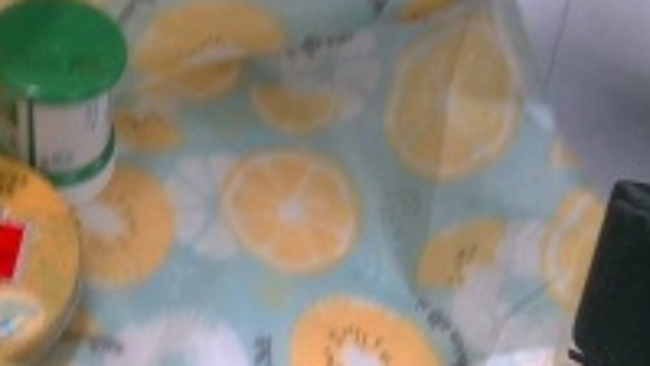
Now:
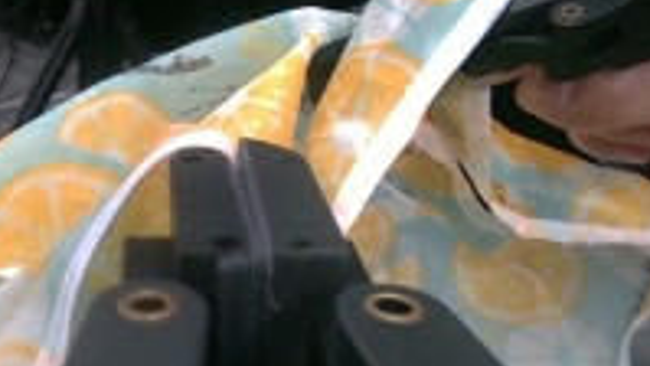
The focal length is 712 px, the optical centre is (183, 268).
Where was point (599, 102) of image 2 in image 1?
out of view
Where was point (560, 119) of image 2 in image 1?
out of view
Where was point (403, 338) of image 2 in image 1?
on the gripper
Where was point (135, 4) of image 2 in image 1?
out of view
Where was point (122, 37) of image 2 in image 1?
out of view
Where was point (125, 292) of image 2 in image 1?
moved
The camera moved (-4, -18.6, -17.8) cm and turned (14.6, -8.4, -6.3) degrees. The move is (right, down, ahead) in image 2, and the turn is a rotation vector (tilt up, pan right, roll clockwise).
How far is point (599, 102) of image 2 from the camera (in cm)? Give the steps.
Same point in image 1: out of view, so can't triangulate
Depth ≈ 21.2 cm
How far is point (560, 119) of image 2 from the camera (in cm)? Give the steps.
Same point in image 1: out of view, so can't triangulate
Depth ≈ 22.2 cm
